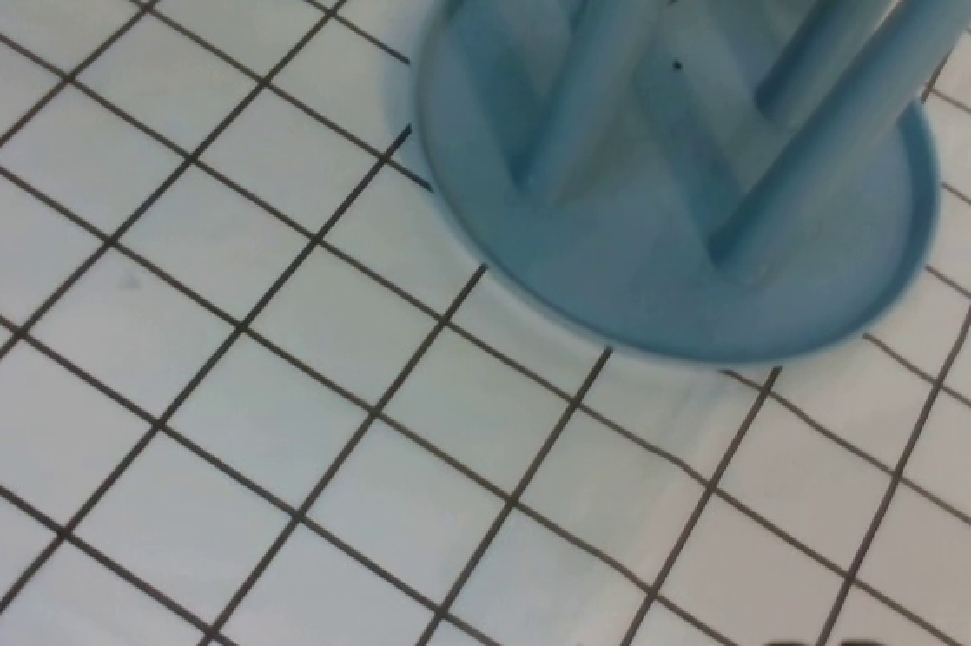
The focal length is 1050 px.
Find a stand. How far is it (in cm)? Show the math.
Position in the image: (676, 259)
Edges: (431, 182), (940, 182)
Apparent size = 940 − 431 = 509 px
True size ≈ 18.3 cm
Distance from the camera = focal length × true size ÷ apparent size = 1050 × 18.3 ÷ 509 = 37.8 cm
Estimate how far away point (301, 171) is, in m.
0.346
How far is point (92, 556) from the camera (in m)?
0.287
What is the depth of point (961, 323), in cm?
36.2
